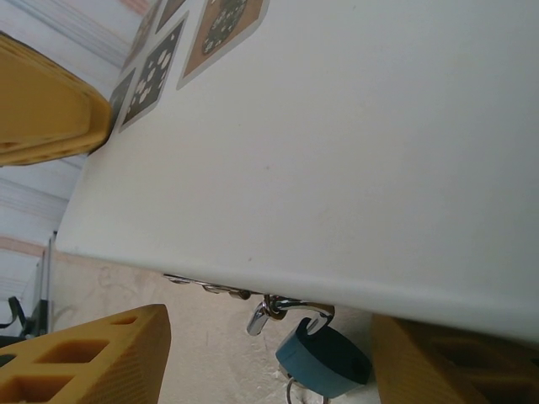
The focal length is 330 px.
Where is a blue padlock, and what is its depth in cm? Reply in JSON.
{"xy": [324, 357], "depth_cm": 10.3}
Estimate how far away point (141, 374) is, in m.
0.077
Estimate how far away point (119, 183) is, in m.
0.102
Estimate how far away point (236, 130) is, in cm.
6.9
